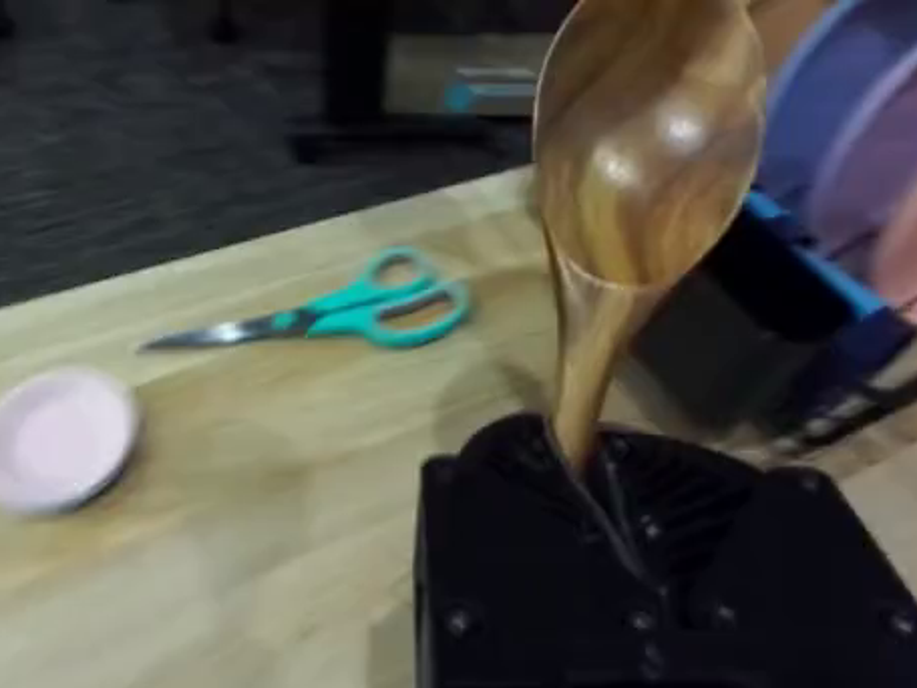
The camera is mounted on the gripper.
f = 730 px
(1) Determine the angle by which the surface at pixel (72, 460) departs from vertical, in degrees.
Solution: ~88 degrees
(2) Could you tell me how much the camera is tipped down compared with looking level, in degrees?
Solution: ~54 degrees
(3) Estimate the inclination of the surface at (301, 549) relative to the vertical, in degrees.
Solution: ~90 degrees
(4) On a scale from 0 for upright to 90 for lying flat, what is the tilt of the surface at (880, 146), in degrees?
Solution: ~20 degrees
